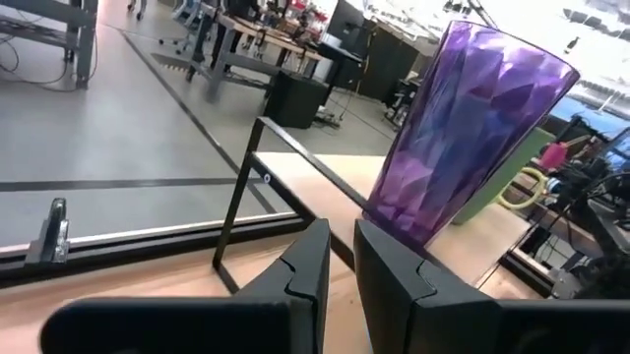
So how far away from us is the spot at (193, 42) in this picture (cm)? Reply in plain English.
Along the camera's viewing axis, the spot at (193, 42) is 498.0 cm out.
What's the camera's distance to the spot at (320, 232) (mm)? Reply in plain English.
The spot at (320, 232) lies at roughly 92 mm from the camera.
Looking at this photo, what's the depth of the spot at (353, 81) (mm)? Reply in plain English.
The distance from the camera to the spot at (353, 81) is 5800 mm.
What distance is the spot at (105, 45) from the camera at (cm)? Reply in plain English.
The spot at (105, 45) appears at a camera distance of 400.5 cm.
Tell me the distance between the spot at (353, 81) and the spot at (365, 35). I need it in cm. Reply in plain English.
The spot at (353, 81) and the spot at (365, 35) sit about 77.7 cm from each other.
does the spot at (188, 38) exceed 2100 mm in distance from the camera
Yep
